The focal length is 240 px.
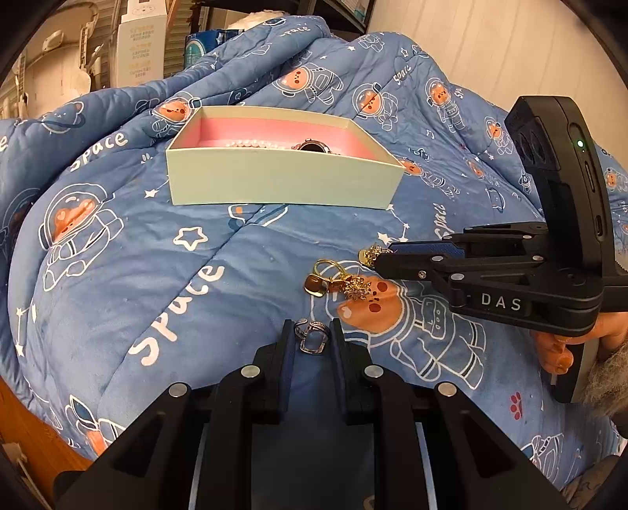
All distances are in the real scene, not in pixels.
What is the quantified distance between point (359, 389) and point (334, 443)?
3.5cm

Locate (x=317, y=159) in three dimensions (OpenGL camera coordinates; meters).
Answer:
(0.003, 0.080, -0.172)

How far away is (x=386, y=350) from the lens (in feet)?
0.398

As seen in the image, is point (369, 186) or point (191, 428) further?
point (369, 186)

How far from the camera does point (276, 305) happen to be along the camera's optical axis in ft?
0.423

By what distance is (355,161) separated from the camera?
0.589 ft

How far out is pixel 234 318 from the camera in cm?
11.7

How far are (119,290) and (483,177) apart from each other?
0.634 meters

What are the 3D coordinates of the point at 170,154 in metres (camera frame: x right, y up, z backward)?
(-0.101, 0.078, -0.136)

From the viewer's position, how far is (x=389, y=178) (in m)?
0.200

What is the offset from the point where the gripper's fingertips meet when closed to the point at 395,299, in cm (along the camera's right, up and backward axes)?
(5.3, 1.2, -1.9)

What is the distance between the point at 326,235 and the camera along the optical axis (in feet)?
0.589

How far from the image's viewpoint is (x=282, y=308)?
12.9cm

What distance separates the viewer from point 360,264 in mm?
168

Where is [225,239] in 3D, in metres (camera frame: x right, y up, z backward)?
(-0.060, 0.017, -0.155)

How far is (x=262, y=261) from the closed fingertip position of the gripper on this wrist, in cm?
5.1

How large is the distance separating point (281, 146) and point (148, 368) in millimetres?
275

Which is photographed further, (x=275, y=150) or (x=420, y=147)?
(x=420, y=147)

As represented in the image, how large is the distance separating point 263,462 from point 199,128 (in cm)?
31.6

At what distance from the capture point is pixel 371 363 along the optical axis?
0.087 m

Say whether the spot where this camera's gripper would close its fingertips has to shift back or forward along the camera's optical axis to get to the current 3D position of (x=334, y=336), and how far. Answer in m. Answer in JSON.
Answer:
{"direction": "back", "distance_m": 0.025}

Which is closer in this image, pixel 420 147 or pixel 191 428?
pixel 191 428

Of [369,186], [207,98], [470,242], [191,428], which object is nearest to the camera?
[191,428]

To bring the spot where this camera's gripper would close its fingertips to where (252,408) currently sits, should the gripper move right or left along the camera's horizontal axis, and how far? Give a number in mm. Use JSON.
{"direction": "left", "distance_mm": 19}

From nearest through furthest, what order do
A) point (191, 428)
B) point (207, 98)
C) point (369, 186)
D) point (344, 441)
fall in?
1. point (191, 428)
2. point (344, 441)
3. point (369, 186)
4. point (207, 98)

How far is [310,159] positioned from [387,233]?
0.298 ft

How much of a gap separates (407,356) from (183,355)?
11.6cm
